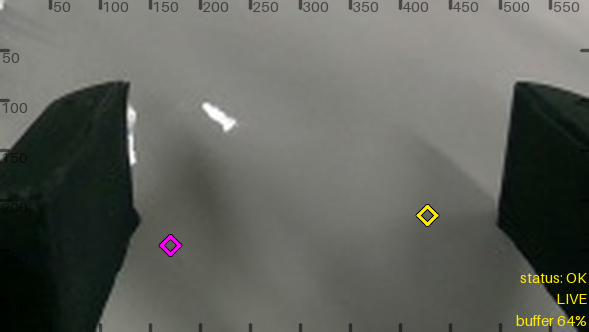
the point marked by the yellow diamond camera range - 116 millimetres
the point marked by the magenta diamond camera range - 109 millimetres
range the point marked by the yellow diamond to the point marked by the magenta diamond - 44 millimetres
